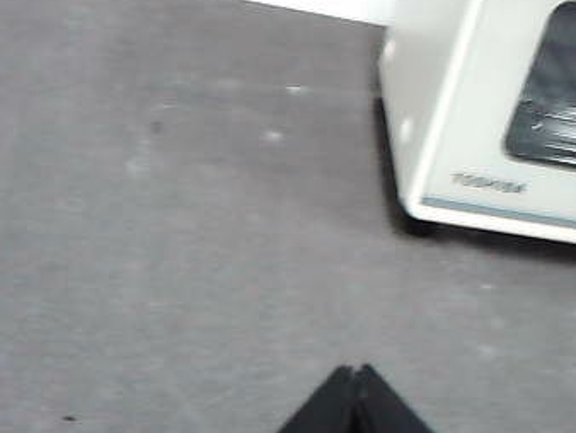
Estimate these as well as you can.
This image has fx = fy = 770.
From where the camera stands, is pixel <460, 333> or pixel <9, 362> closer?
Pixel <9, 362>

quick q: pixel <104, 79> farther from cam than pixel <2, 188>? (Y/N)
Y

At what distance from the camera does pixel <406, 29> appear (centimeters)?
50.3 cm

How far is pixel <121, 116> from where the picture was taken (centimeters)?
51.4 cm

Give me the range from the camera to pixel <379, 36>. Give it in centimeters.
72.4 cm

